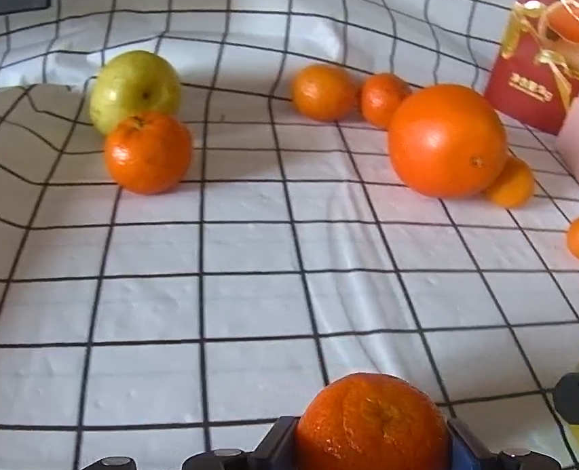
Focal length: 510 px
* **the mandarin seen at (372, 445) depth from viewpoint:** 11.3 cm
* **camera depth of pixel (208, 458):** 9.5 cm
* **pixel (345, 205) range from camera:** 28.3 cm
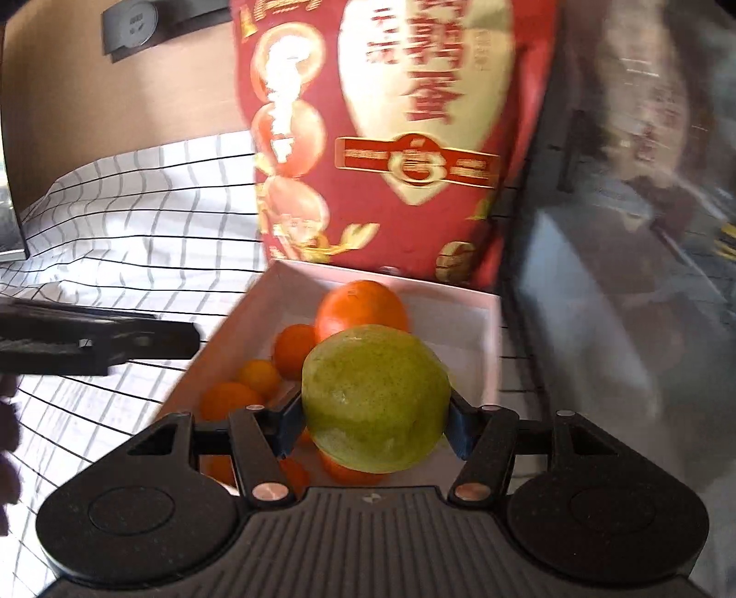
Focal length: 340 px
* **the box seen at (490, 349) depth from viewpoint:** 23.1 cm
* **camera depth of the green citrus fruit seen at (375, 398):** 10.4 cm
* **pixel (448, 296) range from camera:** 26.6 cm
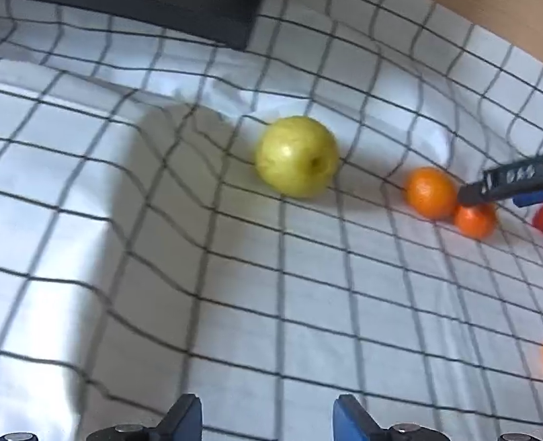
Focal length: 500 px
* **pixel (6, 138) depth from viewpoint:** 25.2 cm
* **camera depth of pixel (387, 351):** 28.2 cm
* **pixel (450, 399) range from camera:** 26.9 cm
